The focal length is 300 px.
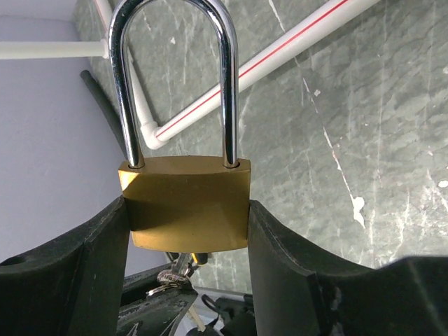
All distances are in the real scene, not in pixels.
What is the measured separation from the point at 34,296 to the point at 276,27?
35.2cm

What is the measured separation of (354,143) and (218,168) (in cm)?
22.9

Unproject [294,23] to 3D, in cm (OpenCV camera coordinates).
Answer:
(7.5, -15.3, 32.6)

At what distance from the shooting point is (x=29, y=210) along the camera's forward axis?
596 millimetres

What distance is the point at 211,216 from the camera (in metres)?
0.138

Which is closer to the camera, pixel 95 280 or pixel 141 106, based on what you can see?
pixel 95 280

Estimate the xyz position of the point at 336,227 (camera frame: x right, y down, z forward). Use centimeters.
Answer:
(13.0, 6.9, 36.3)

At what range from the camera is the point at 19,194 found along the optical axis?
1.940 feet

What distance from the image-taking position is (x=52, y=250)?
7.9 cm

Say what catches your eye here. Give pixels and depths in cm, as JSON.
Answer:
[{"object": "brass padlock", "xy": [187, 203], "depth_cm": 13.4}, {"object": "closed steel shackle", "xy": [176, 70], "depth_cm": 48.7}]

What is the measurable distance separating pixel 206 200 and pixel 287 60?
24.4cm

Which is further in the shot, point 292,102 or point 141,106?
point 141,106

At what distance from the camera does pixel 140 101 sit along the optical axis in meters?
0.557

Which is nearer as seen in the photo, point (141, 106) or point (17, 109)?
point (141, 106)

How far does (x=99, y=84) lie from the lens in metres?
0.709

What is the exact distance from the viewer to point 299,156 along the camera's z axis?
1.215ft

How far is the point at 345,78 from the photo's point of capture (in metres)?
0.306

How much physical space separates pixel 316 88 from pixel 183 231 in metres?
0.251
